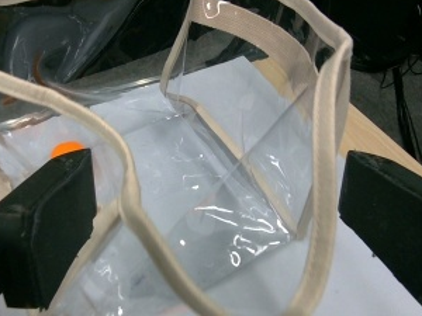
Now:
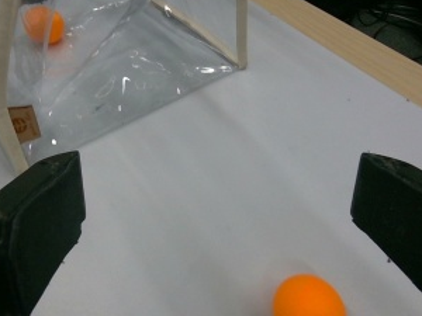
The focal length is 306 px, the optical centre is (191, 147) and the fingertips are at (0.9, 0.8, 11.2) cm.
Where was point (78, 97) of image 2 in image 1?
[117, 262]
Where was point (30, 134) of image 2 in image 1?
out of view
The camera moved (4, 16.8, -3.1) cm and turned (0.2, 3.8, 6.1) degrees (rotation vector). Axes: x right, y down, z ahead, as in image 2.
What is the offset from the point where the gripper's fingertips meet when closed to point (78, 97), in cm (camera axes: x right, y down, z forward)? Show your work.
Match in image 1: (117, 262)
Lens distortion: small
With the camera's turn undone = (117, 262) rotated by (-0.2, -3.8, -6.1) degrees = (108, 274)
Disparity in y = 274 - 97 = 177 px
Pixels from centre = 274 - 147 = 127 px
Depth = (focal length * move down - pixels from centre * move ahead) / disparity = (306 * 16.8 - 127 * (-3.1)) / 177 = (5140.8 - (-393.7)) / 177 = 5534.5 / 177 = 31.3 cm
Right of the camera = (x - centre x) * depth / focal length = (78 - 191) * 31.3 / 306 = -11.6 cm
Down from the camera = (y - centre y) * depth / focal length = (97 - 147) * 31.3 / 306 = -5.1 cm
From the fingertips = (right, down, depth) - fingertips = (-11.6, -5.1, 31.3) - (0.9, 0.8, 11.2) = (-12.5, -5.9, 20.1) cm
Between the fingers? no
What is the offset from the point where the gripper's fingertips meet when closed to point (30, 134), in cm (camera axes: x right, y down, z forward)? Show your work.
Match in image 1: out of view, so can't triangulate
Estimated depth ≈ 24.7 cm
Right of the camera = (x - centre x) * depth / focal length = (30 - 191) * 24.7 / 306 = -13.0 cm
Down from the camera = (y - centre y) * depth / focal length = (134 - 147) * 24.7 / 306 = -1.0 cm
From the fingertips = (right, down, depth) - fingertips = (-13.0, -1.0, 24.7) - (0.9, 0.8, 11.2) = (-13.9, -1.8, 13.5) cm
Between the fingers? no
